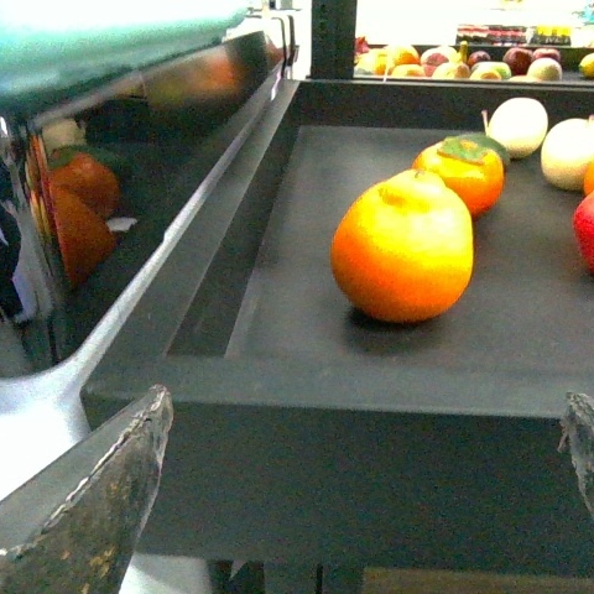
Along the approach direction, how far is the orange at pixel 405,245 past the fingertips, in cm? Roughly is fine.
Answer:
About 17 cm.
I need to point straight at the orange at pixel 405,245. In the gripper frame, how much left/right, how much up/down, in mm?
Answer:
37 mm right and 40 mm down.
